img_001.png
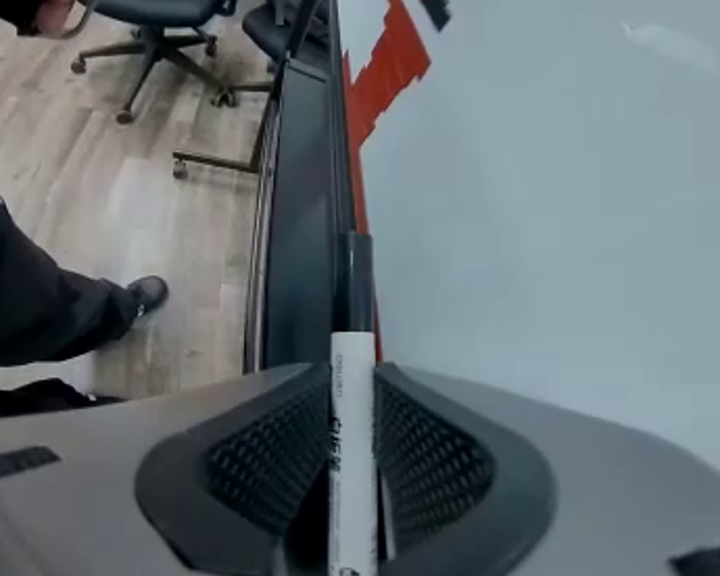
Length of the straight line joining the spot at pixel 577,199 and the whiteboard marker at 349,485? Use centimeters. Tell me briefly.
13.0 cm or so.

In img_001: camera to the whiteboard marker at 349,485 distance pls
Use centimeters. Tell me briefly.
The whiteboard marker at 349,485 sits about 12.1 cm away.

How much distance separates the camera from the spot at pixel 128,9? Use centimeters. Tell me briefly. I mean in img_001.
63.6 cm, roughly.

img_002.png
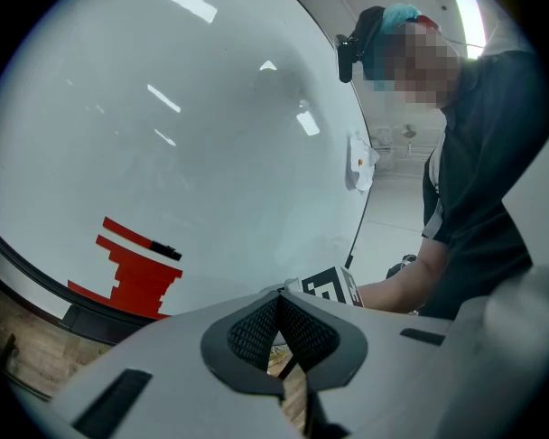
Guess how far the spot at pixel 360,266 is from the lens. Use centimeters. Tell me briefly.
That's 171.4 cm.

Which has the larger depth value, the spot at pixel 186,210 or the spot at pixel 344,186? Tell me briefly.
Probably the spot at pixel 344,186.

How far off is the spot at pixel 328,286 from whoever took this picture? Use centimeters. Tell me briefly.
Somewhere near 14.8 cm.

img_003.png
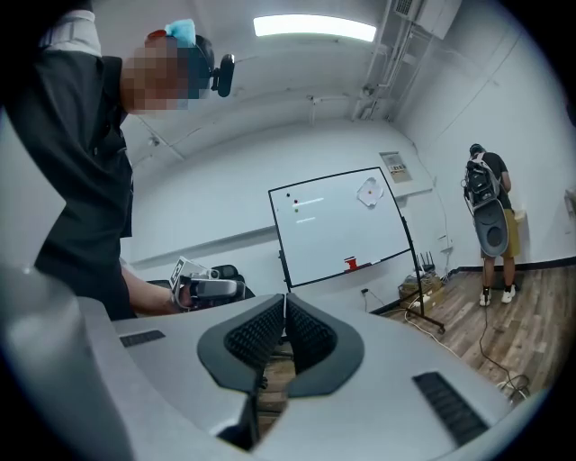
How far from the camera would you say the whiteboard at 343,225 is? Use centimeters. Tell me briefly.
I'd estimate 117.9 cm.

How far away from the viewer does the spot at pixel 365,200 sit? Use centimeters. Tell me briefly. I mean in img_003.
Around 119.5 cm.

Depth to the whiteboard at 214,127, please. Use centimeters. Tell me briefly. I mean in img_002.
Its depth is about 14.8 cm.

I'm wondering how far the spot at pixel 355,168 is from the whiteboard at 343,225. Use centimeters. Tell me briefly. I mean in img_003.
Straight line: 112.7 cm.

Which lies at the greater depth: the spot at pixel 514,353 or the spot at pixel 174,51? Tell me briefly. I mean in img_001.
The spot at pixel 174,51, I'd say.

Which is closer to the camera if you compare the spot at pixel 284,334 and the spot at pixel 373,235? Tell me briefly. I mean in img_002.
It's the spot at pixel 284,334.

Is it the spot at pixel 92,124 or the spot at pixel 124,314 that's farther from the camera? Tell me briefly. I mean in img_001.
It would be the spot at pixel 92,124.

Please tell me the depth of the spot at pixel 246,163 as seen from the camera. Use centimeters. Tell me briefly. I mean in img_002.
Roughly 18.8 cm from the viewpoint.

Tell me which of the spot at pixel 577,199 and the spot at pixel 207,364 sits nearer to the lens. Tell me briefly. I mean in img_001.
The spot at pixel 577,199 is closer to the camera.

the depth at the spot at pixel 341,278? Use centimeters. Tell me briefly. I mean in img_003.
Roughly 160.9 cm from the viewpoint.

